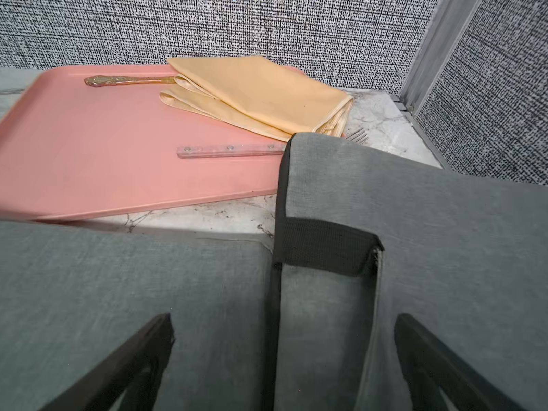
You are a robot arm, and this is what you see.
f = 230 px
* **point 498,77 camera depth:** 31.1 cm
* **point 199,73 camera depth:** 33.0 cm
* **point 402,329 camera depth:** 9.0 cm
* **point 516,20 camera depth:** 28.4 cm
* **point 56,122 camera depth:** 28.0 cm
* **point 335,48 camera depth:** 36.1 cm
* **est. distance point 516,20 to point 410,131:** 17.3 cm
